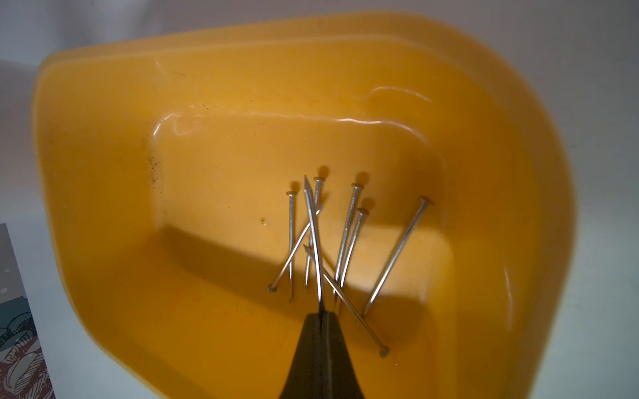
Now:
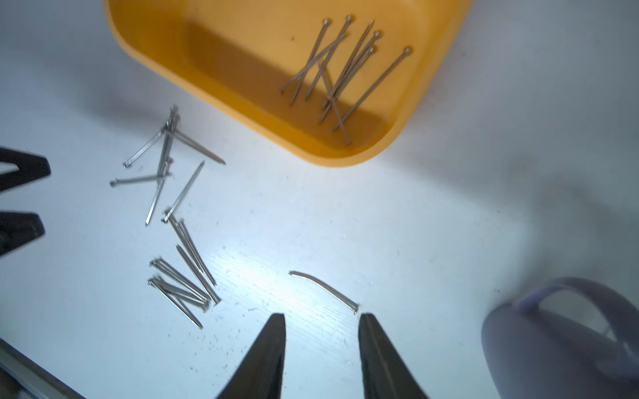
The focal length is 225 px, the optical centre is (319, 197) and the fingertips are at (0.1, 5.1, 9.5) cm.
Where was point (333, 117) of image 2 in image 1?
[349, 313]
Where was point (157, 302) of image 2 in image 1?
out of view
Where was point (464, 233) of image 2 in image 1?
out of view
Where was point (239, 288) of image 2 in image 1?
out of view
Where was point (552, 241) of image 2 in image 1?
out of view
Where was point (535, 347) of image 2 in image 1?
out of view
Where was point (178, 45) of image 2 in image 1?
[165, 257]
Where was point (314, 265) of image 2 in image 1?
out of view
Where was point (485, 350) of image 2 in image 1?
out of view
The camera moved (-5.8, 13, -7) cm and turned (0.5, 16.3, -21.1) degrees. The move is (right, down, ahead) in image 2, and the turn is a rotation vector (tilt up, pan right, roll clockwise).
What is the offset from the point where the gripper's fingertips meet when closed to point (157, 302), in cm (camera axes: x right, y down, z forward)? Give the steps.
Same point in image 1: out of view, so can't triangulate
Estimated depth ≈ 25.3 cm
Right of the camera ≈ -18.3 cm
Down from the camera ≈ 11.1 cm
Offset = (right, down, depth) - fingertips = (-18.3, 11.1, 25.3) - (0.1, 5.1, 9.5) = (-18.4, 6.0, 15.8) cm
Between the fingers? no
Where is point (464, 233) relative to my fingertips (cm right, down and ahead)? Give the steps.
Same point in image 1: out of view, so can't triangulate
Estimated depth ≈ 19.6 cm
Right of the camera ≈ 12.7 cm
Down from the camera ≈ 3.0 cm
Offset = (right, down, depth) - fingertips = (12.7, 3.0, 19.6) - (0.1, 5.1, 9.5) = (12.6, -2.1, 10.1) cm
Between the fingers? no
